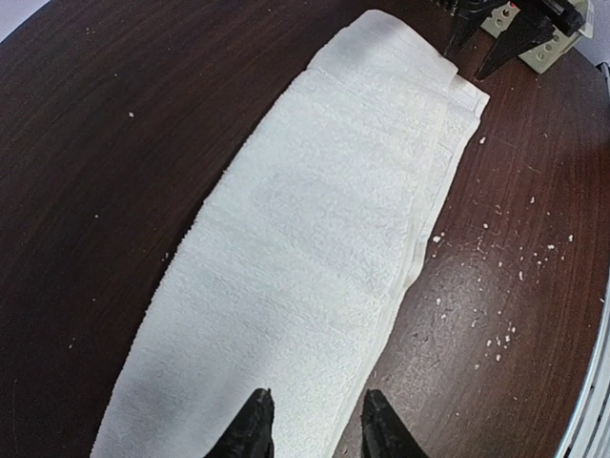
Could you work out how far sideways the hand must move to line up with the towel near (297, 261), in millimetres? 11 millimetres to the left
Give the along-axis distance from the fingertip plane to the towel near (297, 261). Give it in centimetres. 9.6 centimetres
